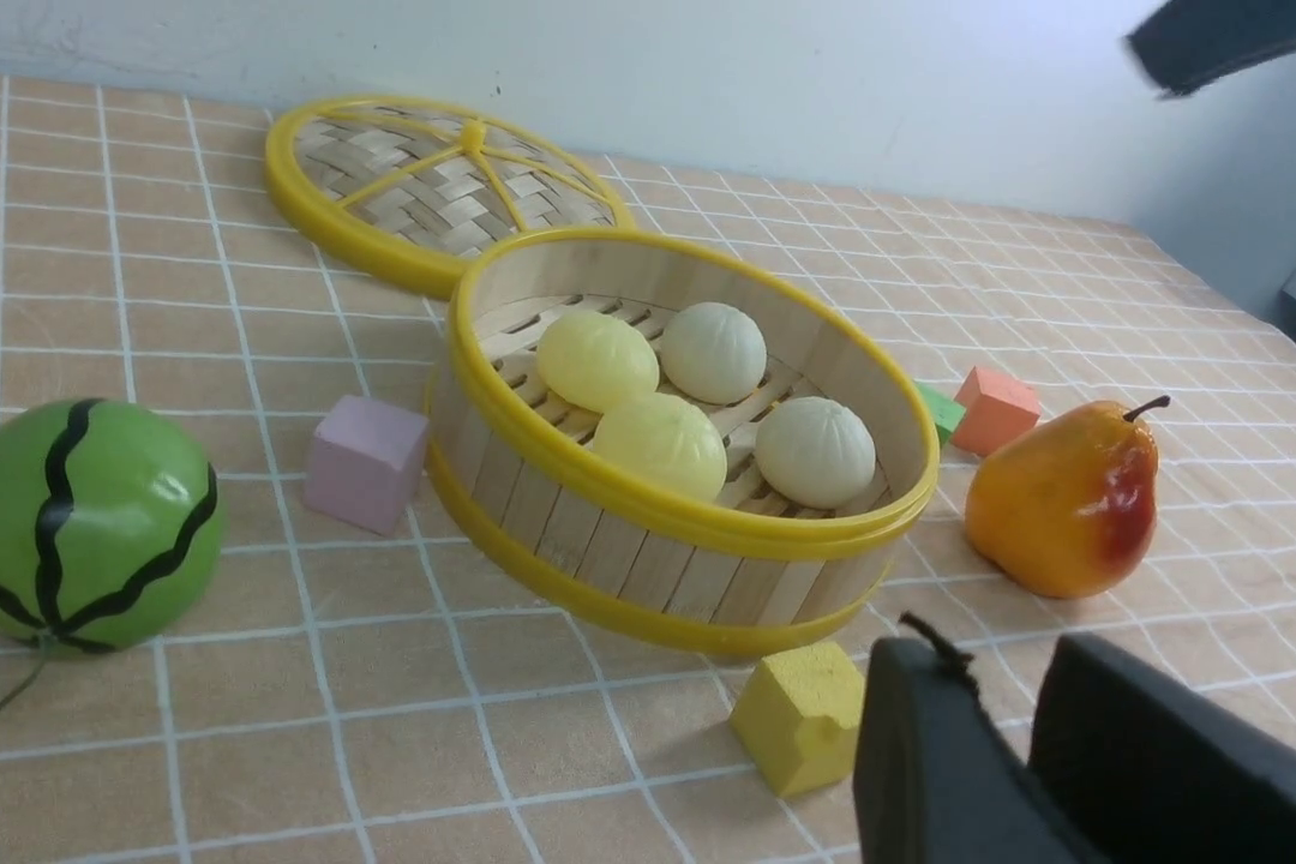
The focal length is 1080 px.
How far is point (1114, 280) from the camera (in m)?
0.894
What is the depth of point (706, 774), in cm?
37.1
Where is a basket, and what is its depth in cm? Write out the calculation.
Pixel: (735, 577)
Edges: (448, 341), (895, 547)
Size in the image = √((895 - 448)² + (547 - 341)²) = 492 px
Actual size ≈ 19.1 cm
Distance from the camera = focal length × actual size / size in the image = 1080 × 19.1 / 492 = 41.9 cm
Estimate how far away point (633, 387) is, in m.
0.455
